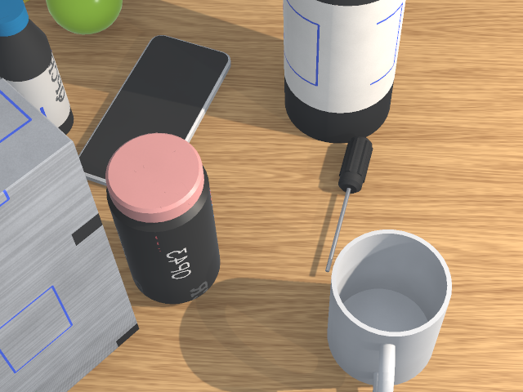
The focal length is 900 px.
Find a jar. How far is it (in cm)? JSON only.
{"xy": [164, 216], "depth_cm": 55.0}
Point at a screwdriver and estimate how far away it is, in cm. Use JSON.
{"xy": [351, 177], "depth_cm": 68.4}
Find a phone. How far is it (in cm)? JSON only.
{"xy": [157, 99], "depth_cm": 74.5}
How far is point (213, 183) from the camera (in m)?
0.708
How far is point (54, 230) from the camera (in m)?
0.486
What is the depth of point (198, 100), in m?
0.743
